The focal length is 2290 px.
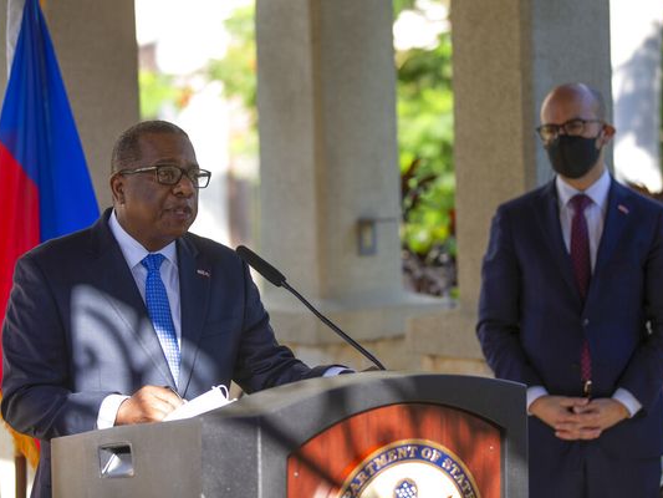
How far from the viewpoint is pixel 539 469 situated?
821 centimetres

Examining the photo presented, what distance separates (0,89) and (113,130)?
1.99 feet

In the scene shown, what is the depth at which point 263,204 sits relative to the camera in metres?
15.7

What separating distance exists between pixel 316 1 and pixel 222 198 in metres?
31.3

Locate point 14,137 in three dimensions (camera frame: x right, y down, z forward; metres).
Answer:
(-1.21, -0.43, 8.74)

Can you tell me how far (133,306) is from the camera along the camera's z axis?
6.04 metres

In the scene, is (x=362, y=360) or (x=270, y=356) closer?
(x=270, y=356)

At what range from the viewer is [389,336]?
49.9ft

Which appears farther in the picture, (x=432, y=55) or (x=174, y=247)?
(x=432, y=55)

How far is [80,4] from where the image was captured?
34.6ft

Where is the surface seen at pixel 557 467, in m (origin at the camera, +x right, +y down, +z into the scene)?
(0.81, 0.78, 8.17)

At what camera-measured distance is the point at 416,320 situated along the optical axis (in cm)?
1196

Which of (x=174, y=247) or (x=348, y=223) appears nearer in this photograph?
(x=174, y=247)

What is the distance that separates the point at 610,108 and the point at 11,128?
3203 millimetres

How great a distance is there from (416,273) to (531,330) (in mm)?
9701

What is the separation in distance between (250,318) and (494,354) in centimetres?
207

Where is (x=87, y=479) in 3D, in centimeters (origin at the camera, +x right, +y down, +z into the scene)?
(-54, 51, 506)

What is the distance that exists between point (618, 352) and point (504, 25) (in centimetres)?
325

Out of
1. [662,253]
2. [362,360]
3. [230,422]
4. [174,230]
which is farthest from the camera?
[362,360]

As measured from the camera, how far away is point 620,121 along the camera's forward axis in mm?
15952

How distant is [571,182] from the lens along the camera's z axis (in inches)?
335

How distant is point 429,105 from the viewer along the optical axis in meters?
31.9

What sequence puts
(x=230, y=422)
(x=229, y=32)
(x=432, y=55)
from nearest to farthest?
(x=230, y=422), (x=432, y=55), (x=229, y=32)
